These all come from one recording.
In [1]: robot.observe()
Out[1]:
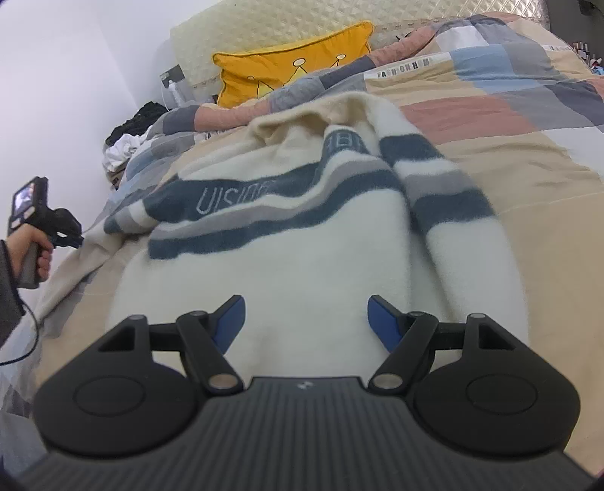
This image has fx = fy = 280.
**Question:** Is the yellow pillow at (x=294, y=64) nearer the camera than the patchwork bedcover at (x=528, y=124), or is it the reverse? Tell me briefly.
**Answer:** I'd say the patchwork bedcover.

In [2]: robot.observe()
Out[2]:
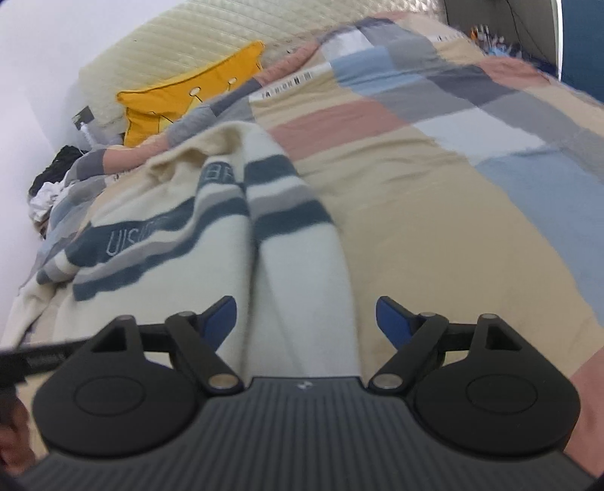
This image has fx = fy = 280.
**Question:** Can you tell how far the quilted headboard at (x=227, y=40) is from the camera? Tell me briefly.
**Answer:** 93.7 centimeters, roughly.

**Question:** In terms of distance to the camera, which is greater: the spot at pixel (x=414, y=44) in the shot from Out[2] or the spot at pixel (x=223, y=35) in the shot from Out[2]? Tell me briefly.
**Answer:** Probably the spot at pixel (x=223, y=35) in the shot from Out[2].

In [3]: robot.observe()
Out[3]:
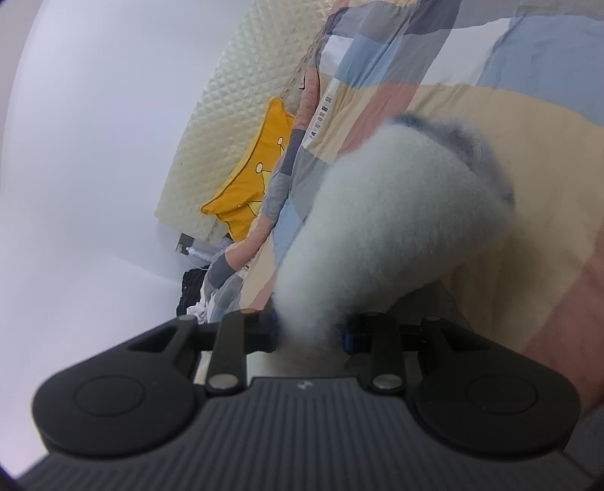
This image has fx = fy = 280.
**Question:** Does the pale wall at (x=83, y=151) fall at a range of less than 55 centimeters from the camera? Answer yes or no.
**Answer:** no

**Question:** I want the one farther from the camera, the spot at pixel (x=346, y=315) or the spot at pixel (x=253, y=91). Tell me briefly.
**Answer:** It would be the spot at pixel (x=253, y=91).

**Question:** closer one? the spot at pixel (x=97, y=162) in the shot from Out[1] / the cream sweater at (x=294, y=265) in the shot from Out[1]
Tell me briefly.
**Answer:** The cream sweater at (x=294, y=265) in the shot from Out[1] is nearer the lens.

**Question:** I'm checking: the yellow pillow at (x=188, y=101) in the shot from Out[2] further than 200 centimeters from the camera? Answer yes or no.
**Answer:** no

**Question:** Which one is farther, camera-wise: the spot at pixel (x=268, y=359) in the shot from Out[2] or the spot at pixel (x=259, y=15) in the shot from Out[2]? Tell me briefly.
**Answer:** The spot at pixel (x=259, y=15) in the shot from Out[2] is the farther one.

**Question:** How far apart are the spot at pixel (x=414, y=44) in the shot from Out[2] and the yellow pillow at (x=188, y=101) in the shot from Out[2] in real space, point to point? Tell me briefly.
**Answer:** Somewhere around 80.1 centimeters.

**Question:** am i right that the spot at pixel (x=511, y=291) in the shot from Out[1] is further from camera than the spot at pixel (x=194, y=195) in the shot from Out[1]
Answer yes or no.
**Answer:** no

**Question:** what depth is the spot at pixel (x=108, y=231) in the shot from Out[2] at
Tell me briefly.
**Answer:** The camera is 41.9 centimeters from the spot at pixel (x=108, y=231) in the shot from Out[2].

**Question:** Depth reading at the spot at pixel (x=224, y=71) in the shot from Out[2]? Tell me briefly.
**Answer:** Around 90.0 centimeters.

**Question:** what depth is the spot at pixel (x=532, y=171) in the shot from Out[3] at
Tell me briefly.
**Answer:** Approximately 19.5 centimeters.

